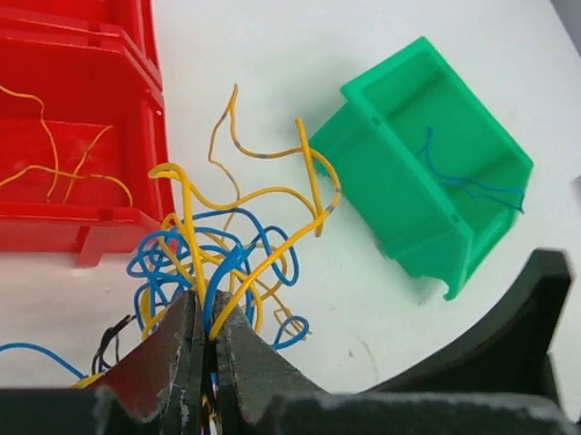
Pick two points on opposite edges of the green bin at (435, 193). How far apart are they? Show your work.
Actual size ≈ 13.4 cm
Edge pixels: (365, 220), (490, 113)
Apparent size = √((490 - 365)² + (220 - 113)²) = 165 px
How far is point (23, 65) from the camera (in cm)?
30.0
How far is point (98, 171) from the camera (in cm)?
35.5
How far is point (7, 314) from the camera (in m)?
0.303
